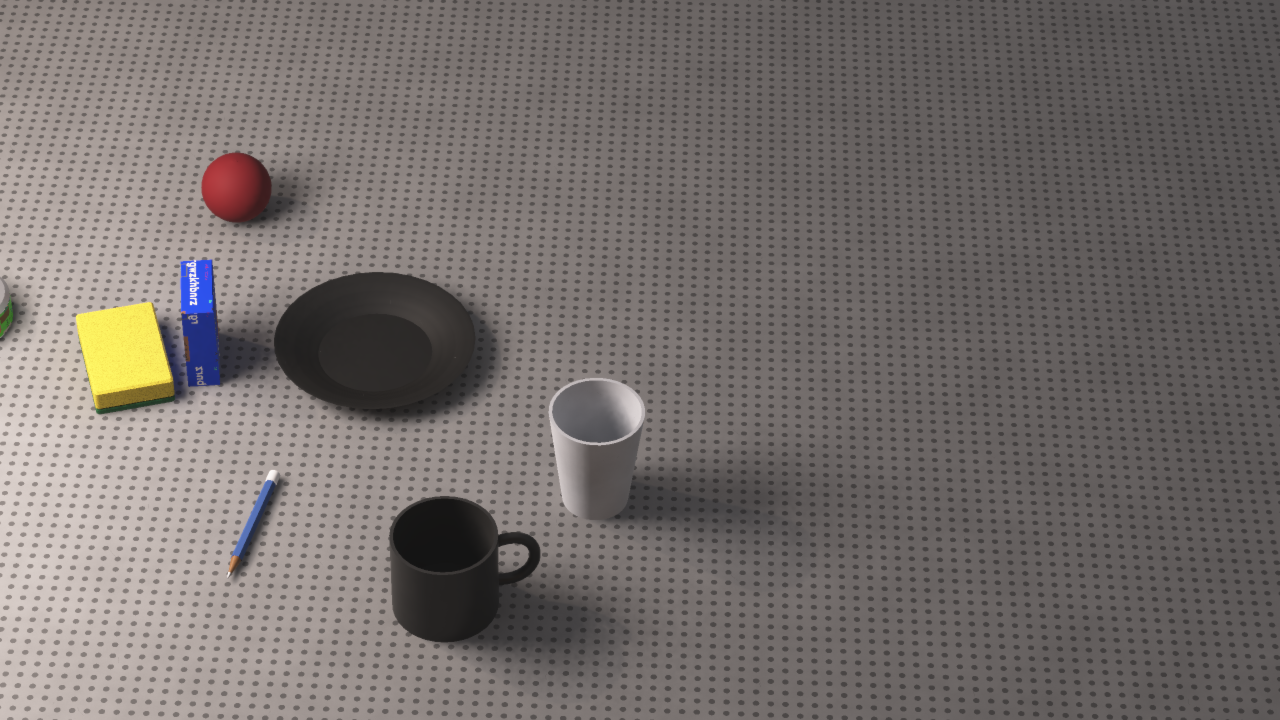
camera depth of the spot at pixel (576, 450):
2.75 m.
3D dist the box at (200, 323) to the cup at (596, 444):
0.39 m.
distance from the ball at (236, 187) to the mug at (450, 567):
0.49 m.
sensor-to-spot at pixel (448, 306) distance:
2.99 m.
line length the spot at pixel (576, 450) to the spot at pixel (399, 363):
0.27 m.
